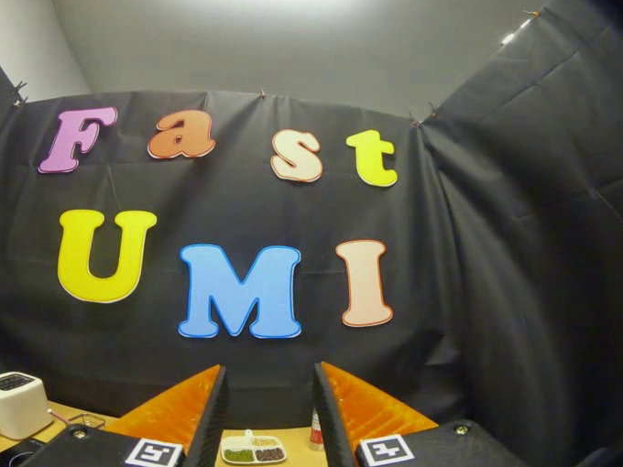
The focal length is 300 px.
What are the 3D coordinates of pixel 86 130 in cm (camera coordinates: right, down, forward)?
(-76.8, -43.2, 75.1)

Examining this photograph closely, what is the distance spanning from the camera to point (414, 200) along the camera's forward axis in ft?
3.367

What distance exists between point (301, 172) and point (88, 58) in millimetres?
2122

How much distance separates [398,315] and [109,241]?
92.2 centimetres

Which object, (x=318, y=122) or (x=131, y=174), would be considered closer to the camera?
(x=131, y=174)

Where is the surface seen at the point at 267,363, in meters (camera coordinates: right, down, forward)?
(-0.115, 0.416, 0.752)

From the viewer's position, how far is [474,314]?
77.2 centimetres

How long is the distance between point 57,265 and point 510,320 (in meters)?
1.316

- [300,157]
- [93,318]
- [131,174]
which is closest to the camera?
[93,318]

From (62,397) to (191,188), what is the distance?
888 millimetres

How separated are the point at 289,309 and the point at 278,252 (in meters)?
0.192

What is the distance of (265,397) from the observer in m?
0.719

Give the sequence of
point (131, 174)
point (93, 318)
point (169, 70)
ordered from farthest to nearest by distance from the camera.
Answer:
1. point (169, 70)
2. point (131, 174)
3. point (93, 318)

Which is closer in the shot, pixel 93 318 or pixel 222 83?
pixel 93 318

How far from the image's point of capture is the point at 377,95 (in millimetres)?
2364

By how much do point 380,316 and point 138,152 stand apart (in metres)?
0.976

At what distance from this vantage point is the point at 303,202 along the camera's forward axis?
91.4 cm

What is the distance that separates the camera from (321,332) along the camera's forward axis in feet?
2.671

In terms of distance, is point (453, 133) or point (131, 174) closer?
point (131, 174)

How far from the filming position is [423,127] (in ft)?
3.737

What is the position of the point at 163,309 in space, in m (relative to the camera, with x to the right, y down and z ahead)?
(-0.400, 0.236, 0.706)

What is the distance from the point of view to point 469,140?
90.1 cm

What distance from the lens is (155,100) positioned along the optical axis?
2.885 feet
